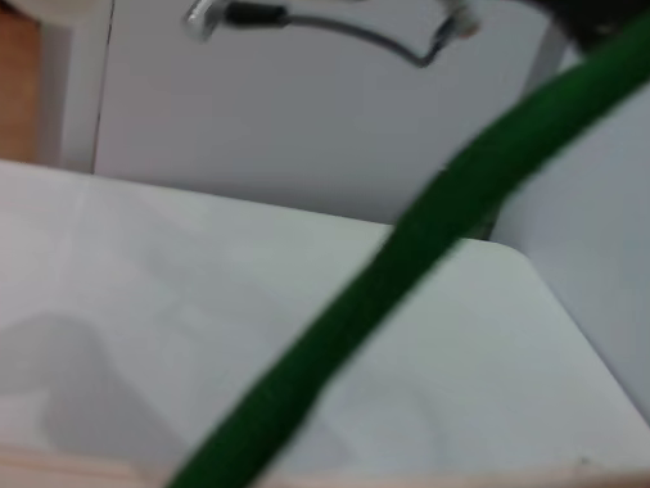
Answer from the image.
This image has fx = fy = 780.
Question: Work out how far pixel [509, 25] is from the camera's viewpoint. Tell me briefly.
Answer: Roughly 71.5 centimeters from the viewpoint.

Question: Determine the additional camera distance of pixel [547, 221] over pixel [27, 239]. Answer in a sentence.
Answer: That's about 17.7 centimeters.

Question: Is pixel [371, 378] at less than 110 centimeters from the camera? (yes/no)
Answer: Yes.

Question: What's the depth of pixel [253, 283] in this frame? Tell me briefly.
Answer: Roughly 57.0 centimeters.

